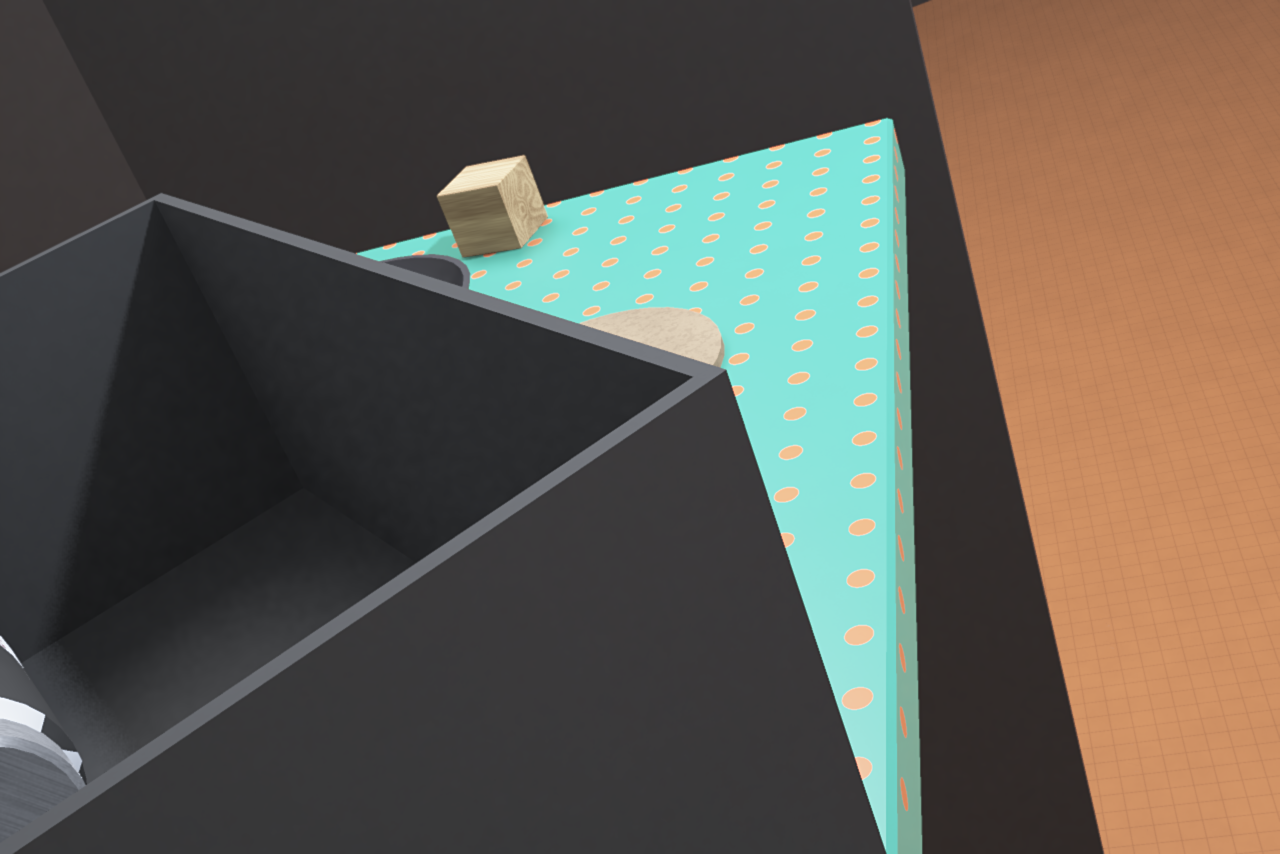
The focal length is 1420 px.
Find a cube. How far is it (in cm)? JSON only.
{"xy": [493, 207], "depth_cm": 66.4}
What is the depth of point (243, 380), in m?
0.499
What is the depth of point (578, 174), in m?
0.924
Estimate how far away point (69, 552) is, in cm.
47.7
